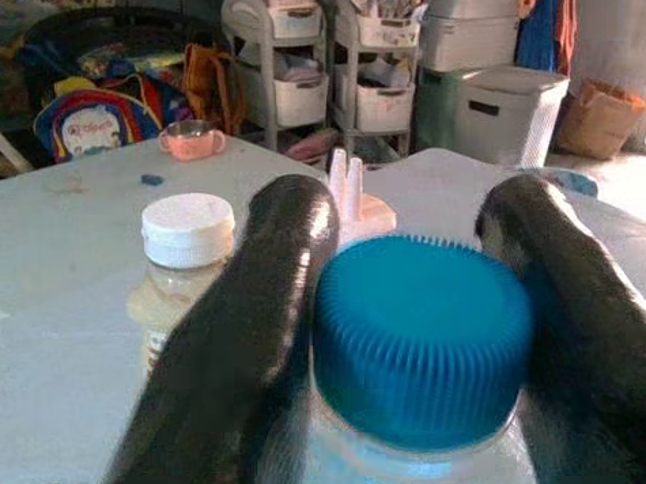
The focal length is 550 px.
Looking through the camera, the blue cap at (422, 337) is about 6.8 cm away.
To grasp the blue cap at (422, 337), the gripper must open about 2.8 cm.
